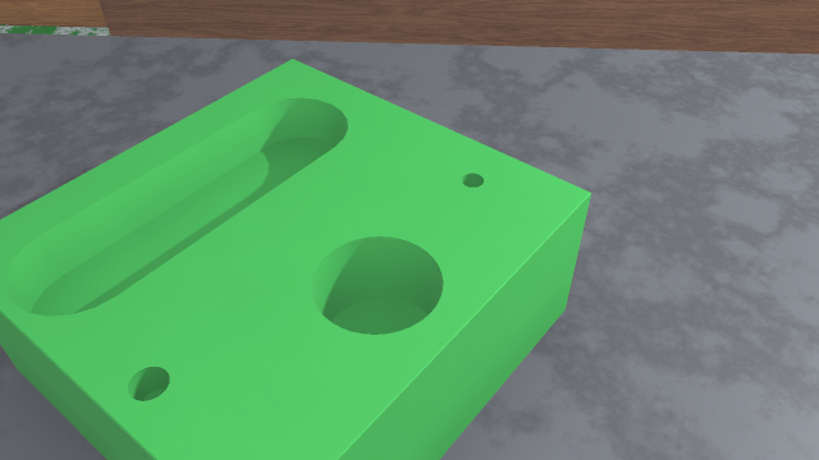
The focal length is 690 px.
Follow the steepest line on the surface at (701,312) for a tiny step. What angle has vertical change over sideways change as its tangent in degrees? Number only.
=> 0
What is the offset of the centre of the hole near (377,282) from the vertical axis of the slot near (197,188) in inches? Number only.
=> 4
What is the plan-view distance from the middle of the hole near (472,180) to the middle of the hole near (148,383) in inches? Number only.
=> 6
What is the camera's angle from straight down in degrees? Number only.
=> 47
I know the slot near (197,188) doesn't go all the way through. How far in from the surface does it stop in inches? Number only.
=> 1
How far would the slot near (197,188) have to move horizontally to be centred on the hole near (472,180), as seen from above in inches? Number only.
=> 5
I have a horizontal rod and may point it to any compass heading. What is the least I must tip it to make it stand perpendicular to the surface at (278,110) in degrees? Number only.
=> 0
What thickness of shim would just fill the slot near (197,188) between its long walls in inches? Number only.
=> 2
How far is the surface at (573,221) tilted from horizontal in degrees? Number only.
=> 89
